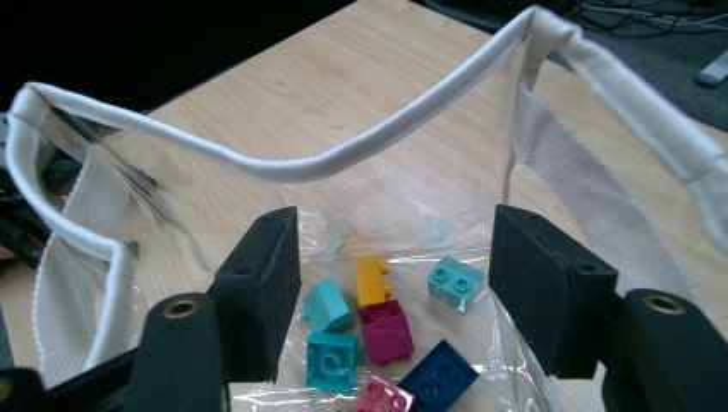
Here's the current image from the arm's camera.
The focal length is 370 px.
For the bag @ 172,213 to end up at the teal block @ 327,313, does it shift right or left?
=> Right
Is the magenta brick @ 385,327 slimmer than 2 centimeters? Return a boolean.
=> False
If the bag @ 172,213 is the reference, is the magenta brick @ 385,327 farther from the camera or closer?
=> Closer
